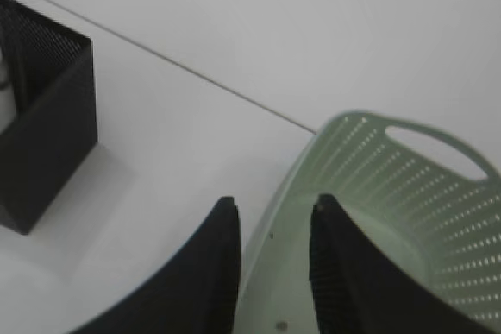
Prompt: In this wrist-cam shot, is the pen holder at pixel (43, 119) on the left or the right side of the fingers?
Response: Left.

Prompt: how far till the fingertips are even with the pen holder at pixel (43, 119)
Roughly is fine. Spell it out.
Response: Seventy-two millimetres.

